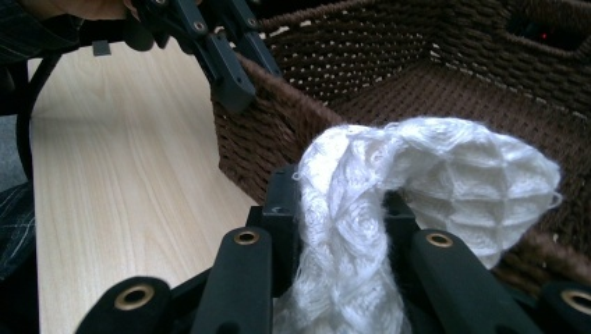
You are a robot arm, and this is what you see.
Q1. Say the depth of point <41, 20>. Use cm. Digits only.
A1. 22.8

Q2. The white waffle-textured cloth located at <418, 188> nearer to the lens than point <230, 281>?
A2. no

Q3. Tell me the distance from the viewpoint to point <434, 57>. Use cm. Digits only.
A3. 46.2

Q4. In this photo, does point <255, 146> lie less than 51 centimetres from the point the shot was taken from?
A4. yes

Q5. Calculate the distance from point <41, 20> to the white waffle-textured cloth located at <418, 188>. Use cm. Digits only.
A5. 29.3

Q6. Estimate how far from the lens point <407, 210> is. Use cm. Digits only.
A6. 7.8

